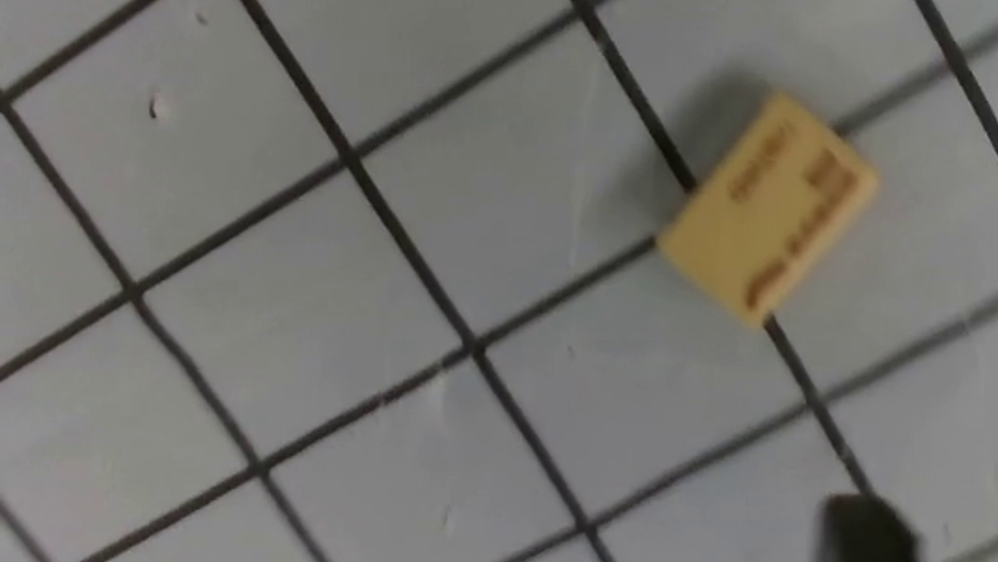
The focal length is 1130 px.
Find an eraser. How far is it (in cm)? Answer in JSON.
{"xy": [769, 211], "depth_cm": 20.4}
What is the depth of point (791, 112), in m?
0.199
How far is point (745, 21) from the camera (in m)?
0.201
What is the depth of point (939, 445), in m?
0.218
